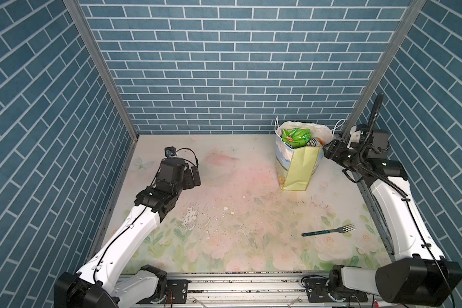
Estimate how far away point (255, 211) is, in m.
0.95
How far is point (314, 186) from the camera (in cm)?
102.4
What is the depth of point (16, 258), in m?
0.58
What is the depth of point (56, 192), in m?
0.71
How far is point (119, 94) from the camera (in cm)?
108.3
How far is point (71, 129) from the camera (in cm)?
78.8
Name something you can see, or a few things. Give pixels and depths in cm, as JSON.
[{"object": "teal handled fork", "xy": [347, 228], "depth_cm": 89.0}]
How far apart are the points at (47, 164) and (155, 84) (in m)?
0.56
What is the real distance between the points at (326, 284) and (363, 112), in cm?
83.8
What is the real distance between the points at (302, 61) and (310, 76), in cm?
9.2
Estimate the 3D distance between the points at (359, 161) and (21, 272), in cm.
94.0
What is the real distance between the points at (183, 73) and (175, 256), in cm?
77.4
